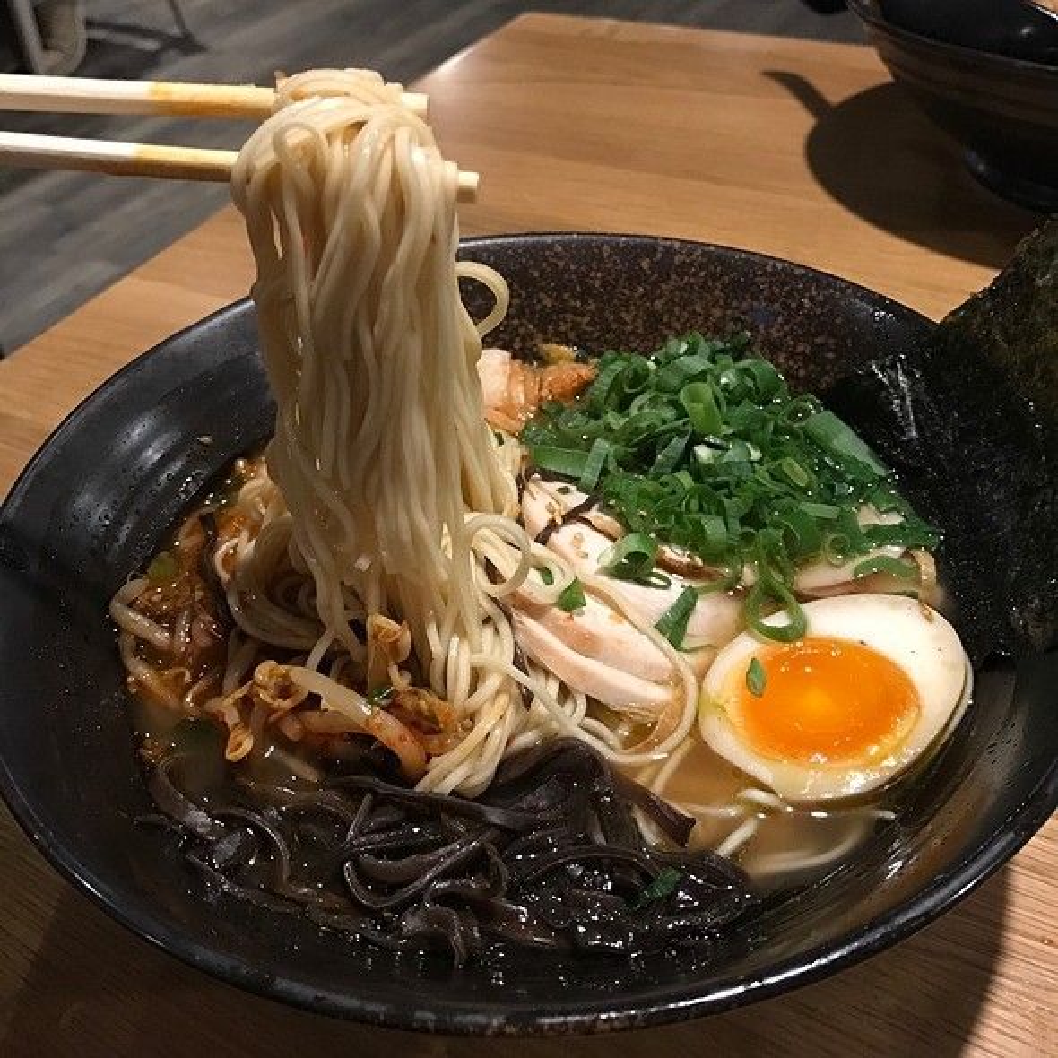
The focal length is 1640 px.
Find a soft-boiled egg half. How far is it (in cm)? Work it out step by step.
Location: (836, 696)
Endpoints: (707, 739), (965, 653)
Span in the image = √((965 − 707)² + (739 − 653)²) = 272 px
True span ≈ 5.2 cm
Distance from the camera = focal length × true span ÷ span in the image = 1640 × 5.2 ÷ 272 = 31.4 cm
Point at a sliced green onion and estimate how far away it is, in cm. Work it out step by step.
Location: (786, 607)
Endpoints: (748, 592), (802, 635)
Span in the image = √((802 − 748)² + (635 − 592)²) = 69 px
True span ≈ 1.4 cm
Distance from the camera = focal length × true span ÷ span in the image = 1640 × 1.4 ÷ 69 = 33.3 cm
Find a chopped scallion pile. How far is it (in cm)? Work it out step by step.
Location: (723, 470)
Endpoints: (544, 406), (935, 546)
Span in the image = √((935 − 544)² + (546 − 406)²) = 415 px
True span ≈ 8.7 cm
Distance from the camera = focal length × true span ÷ span in the image = 1640 × 8.7 ÷ 415 = 34.4 cm
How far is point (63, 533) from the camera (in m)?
0.316
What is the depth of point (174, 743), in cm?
30.6
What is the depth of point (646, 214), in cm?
45.6
